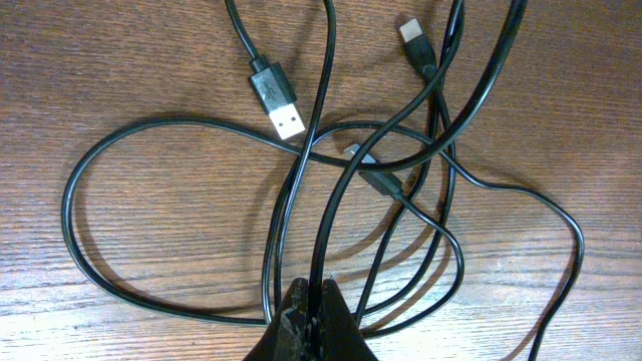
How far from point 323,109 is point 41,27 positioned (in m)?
0.11

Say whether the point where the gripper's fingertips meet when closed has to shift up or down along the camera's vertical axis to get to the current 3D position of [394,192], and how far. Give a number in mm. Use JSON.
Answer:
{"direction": "up", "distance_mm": 29}

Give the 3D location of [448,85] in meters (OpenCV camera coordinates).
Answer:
(0.061, -0.046, 0.156)

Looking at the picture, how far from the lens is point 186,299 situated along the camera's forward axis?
0.15 m

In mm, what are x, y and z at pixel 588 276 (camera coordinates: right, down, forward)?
(161, 57, 194)

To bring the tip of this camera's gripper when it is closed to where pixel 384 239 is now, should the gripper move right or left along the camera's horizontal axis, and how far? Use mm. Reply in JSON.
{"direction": "right", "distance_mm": 32}

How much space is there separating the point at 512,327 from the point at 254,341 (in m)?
0.15

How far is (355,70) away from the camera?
14.7cm

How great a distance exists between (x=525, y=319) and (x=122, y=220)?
0.733 feet

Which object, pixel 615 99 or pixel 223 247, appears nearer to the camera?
pixel 223 247

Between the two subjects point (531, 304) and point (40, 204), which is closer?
point (40, 204)

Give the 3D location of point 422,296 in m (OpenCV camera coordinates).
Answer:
(0.055, 0.062, 0.176)

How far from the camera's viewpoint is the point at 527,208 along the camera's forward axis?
0.18 metres

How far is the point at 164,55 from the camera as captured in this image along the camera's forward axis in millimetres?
132

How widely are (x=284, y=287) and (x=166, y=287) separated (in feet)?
0.18

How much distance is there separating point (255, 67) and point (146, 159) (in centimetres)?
6.0

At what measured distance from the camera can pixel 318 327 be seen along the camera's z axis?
0.232 feet

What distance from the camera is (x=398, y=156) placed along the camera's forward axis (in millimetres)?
158

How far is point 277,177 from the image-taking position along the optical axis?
149 millimetres

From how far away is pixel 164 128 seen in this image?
0.449ft

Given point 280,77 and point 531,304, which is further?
point 531,304

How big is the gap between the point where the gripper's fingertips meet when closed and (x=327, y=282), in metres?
0.008

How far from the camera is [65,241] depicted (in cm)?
13.6

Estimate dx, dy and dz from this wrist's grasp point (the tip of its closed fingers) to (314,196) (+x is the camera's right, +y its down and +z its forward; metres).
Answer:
(-0.002, -0.027, 0.059)

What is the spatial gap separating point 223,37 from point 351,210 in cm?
9.5
